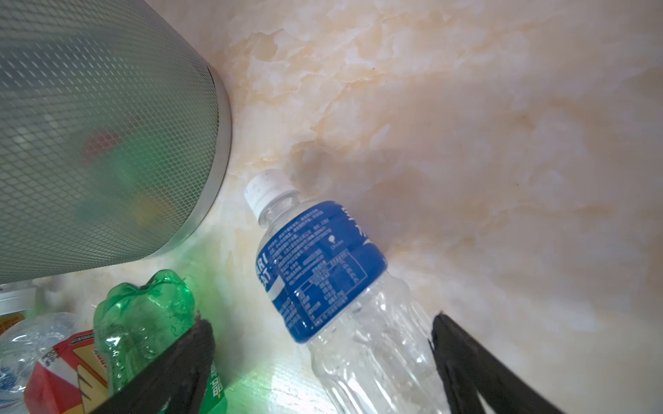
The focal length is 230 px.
Question: The blue label vs. the green bottle near column 143, row 316: which is farther from the gripper fingertips?
Answer: the green bottle

Question: If the robot picked up the green bottle near column 143, row 316, would it need to carry it left or right to reach the white-capped bottle near column 332, row 279?
Answer: right

Question: Compared with the white-capped bottle near column 332, row 279, is the green bottle near column 143, row 316 farther from the camera or closer to it?
Answer: farther

